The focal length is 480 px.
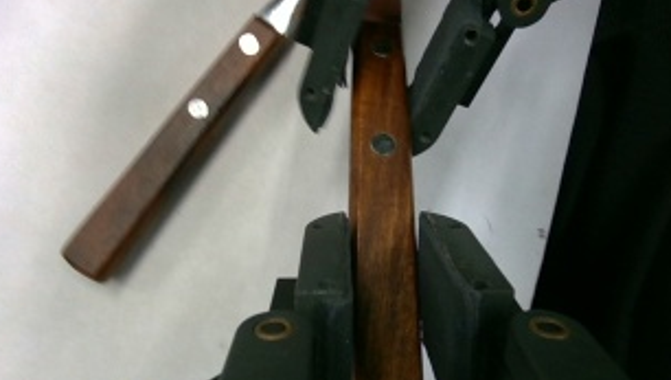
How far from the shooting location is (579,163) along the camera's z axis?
0.220 m

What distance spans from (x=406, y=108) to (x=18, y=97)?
5.32 inches

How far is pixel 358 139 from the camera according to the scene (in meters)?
0.098

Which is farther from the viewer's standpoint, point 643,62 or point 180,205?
point 643,62

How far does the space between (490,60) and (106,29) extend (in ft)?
0.425

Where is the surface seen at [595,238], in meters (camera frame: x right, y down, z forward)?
(0.113, 0.021, 0.202)

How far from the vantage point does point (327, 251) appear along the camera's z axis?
0.084 m

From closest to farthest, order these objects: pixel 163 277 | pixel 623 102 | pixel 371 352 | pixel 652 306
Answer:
pixel 371 352 < pixel 163 277 < pixel 652 306 < pixel 623 102

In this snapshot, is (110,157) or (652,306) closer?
(110,157)

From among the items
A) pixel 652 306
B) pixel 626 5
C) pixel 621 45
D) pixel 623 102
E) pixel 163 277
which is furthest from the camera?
pixel 626 5

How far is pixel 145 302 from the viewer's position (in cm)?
14.7

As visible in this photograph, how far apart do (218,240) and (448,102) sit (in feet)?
0.268

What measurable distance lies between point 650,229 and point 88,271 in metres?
0.212

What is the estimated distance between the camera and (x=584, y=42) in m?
0.163

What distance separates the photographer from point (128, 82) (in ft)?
0.537

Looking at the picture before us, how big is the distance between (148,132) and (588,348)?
0.143 metres

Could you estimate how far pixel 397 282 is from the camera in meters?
0.086

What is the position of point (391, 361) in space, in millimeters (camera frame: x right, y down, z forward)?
(10, 30, 81)

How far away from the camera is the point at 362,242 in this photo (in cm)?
8.8

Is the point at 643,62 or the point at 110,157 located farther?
the point at 643,62

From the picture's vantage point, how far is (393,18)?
0.115 metres

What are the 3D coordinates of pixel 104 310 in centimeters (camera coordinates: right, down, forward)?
(-7.2, 3.8, 14.7)

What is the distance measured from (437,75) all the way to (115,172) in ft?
0.351
